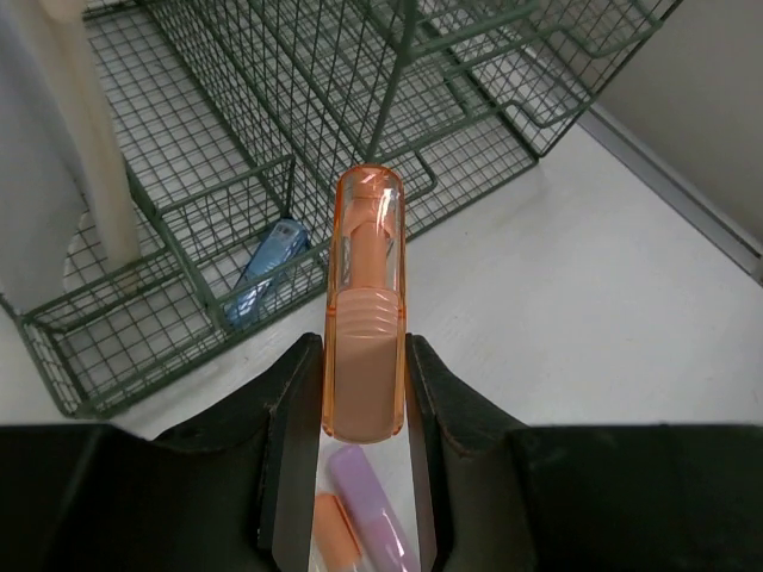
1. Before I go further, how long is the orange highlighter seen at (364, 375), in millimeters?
82 mm.
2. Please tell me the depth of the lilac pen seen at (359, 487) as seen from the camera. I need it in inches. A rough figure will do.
11 in.
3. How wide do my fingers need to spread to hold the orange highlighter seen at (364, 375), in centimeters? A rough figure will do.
2 cm.
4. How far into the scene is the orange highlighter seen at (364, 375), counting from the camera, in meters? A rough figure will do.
0.13 m.
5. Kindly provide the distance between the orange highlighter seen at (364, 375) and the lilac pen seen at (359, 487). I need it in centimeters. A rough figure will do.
18 cm.
